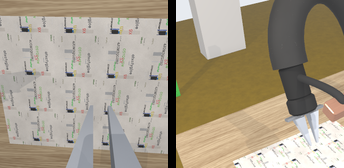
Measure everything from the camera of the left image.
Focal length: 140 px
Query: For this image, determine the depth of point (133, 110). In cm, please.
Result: 22
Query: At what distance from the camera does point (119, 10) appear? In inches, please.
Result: 7
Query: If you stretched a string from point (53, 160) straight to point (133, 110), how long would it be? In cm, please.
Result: 17
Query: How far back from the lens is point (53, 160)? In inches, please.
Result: 10
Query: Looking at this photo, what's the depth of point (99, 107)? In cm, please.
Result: 22
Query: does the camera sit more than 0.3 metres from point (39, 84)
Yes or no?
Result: no
